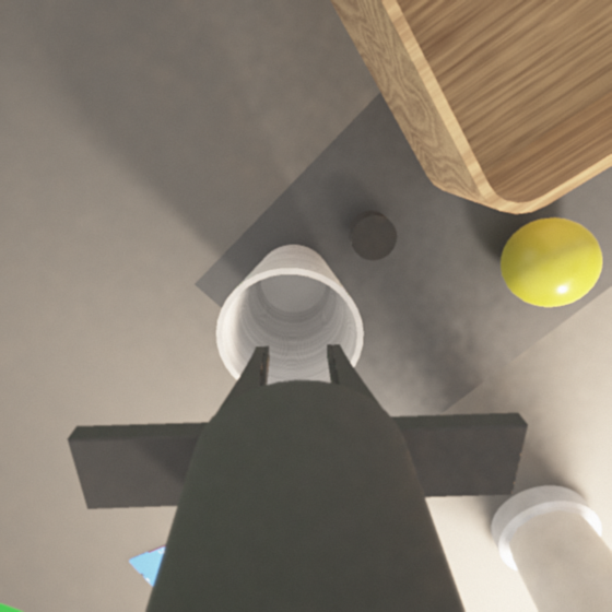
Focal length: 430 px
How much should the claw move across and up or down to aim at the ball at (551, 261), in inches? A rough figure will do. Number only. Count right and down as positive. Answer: (+6, +0)
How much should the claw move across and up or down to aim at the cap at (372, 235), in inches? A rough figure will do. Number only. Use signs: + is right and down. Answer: (+2, -1)
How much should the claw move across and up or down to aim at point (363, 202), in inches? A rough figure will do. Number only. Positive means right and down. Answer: (+2, -1)
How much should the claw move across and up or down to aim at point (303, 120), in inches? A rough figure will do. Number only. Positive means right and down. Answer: (+0, -3)
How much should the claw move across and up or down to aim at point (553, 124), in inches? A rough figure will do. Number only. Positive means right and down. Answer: (+6, -3)
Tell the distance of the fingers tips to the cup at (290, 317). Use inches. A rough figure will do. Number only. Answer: 5
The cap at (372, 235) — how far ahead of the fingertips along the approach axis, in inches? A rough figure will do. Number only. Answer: 5
